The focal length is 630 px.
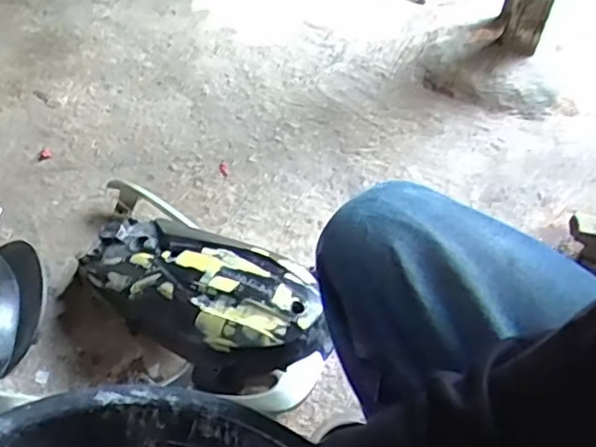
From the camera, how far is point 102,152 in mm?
1096

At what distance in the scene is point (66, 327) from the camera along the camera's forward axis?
0.883 metres

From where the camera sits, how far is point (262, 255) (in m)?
0.748

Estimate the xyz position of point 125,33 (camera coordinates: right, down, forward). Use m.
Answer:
(-0.370, -0.408, 1.342)

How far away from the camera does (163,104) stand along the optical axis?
120.1 centimetres

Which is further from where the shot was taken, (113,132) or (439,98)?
(439,98)

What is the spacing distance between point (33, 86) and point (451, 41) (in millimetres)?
901

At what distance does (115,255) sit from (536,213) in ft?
2.386

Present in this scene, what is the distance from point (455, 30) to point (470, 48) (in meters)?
0.121

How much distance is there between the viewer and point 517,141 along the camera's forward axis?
4.165 feet

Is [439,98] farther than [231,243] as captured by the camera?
Yes

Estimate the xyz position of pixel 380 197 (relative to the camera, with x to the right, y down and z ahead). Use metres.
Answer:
(0.059, -0.019, 0.452)

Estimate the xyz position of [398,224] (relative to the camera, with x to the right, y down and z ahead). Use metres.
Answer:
(0.070, 0.001, 0.436)

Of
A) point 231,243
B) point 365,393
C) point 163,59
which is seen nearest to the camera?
point 365,393

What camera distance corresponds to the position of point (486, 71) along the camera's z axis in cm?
134.7

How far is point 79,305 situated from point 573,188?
891mm

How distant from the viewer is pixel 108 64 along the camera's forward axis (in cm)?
124.6

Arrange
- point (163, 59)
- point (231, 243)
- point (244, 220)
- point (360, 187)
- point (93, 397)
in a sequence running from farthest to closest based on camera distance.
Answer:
point (163, 59)
point (360, 187)
point (244, 220)
point (231, 243)
point (93, 397)

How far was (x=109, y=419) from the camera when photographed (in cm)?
57.2

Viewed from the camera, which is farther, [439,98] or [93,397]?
[439,98]

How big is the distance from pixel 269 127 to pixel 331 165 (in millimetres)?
139

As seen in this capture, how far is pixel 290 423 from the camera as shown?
2.691 feet

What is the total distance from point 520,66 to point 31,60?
1.007 metres
